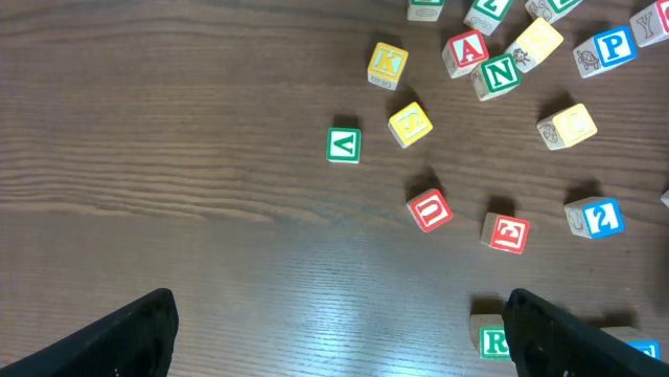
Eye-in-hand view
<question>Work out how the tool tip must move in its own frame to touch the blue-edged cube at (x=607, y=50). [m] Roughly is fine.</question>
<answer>0.24 to the right, 0.05 up and 0.25 forward</answer>
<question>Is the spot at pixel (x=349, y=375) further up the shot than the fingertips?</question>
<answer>nope</answer>
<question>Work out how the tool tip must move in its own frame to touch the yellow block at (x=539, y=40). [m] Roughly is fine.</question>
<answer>0.18 to the right, 0.06 up and 0.26 forward</answer>
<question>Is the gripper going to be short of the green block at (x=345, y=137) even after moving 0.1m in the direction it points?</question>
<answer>yep</answer>
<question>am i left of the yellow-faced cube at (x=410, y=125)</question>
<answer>yep</answer>
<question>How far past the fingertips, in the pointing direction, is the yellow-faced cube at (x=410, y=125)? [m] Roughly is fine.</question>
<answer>0.24</answer>
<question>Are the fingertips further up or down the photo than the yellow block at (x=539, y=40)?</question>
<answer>down</answer>
